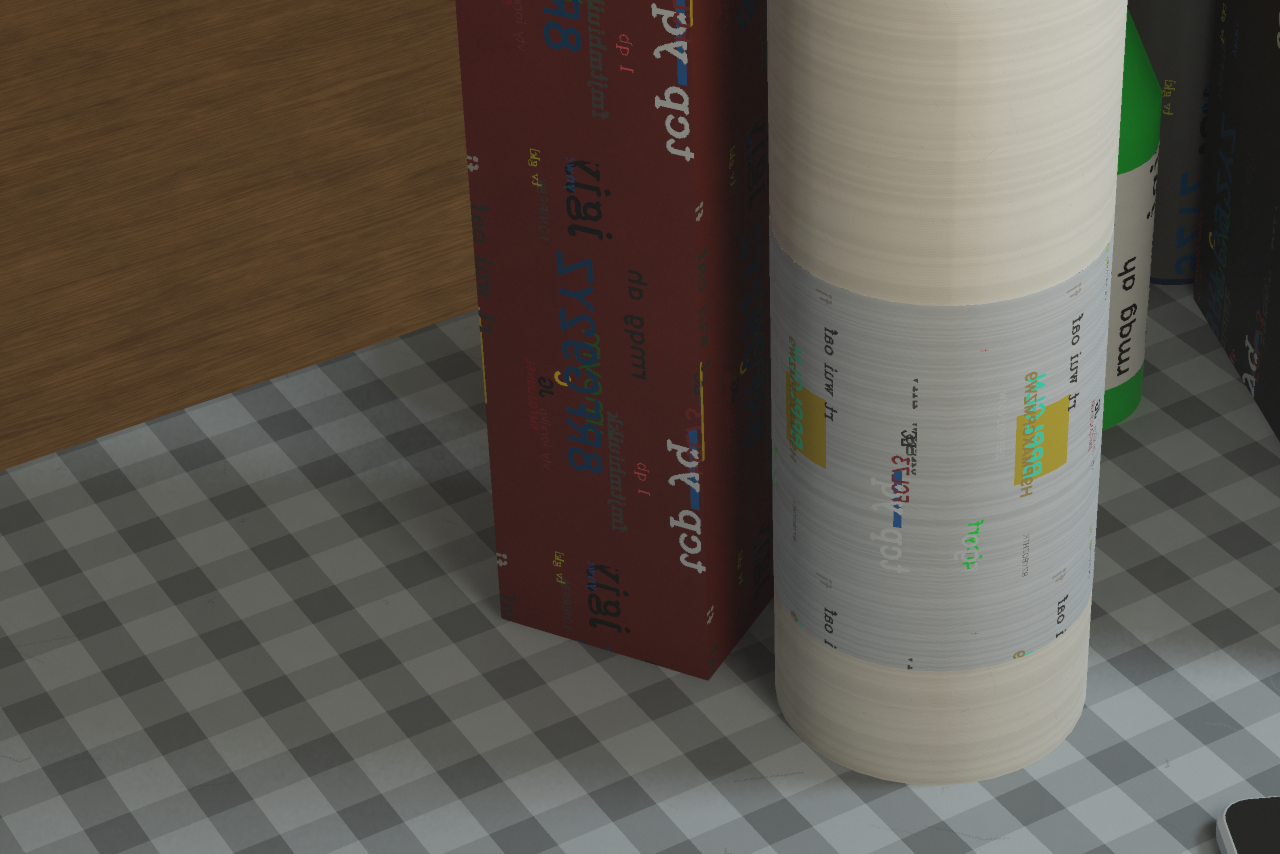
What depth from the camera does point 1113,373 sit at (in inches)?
38.85

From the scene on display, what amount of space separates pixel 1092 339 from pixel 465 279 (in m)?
1.55

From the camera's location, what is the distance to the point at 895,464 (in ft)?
2.63

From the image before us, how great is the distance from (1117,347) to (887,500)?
0.20 m

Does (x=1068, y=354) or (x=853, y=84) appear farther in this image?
(x=1068, y=354)

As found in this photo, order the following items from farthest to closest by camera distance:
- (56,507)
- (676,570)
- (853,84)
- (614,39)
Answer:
(56,507) → (676,570) → (614,39) → (853,84)

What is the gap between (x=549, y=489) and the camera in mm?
890

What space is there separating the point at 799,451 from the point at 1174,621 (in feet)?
0.51

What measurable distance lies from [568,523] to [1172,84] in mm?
268

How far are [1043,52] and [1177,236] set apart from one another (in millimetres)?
324

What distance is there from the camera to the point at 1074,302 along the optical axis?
788mm

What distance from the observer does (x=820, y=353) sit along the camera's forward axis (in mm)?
798

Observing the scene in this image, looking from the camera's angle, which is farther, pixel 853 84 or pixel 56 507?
pixel 56 507

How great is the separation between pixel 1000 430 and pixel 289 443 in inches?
11.50

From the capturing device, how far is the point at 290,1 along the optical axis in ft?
8.90

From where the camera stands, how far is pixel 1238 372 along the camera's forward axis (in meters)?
1.02

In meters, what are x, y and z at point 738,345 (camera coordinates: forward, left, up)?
(0.860, -0.027, 0.022)

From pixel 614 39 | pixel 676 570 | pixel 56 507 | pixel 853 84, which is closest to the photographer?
pixel 853 84

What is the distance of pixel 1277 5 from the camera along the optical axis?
3.080 ft

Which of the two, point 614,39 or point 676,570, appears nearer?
point 614,39

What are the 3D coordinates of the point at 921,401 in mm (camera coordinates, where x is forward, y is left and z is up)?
(790, -70, 6)

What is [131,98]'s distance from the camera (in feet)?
8.46

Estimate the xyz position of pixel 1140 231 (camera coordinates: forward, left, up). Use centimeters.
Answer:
(96.4, -15.3, 6.0)
